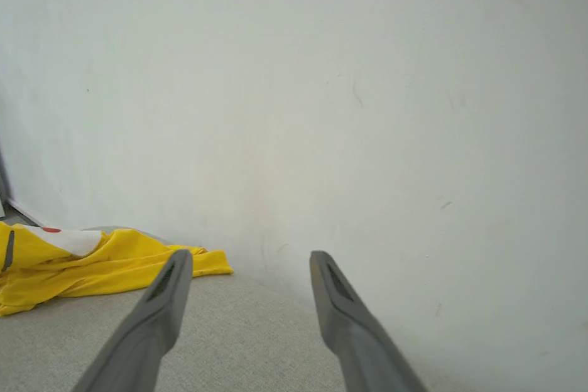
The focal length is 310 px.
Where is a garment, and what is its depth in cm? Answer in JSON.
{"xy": [4, 267], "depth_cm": 28.3}
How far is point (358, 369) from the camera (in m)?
0.070
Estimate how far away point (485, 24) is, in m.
0.252
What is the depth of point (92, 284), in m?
0.335
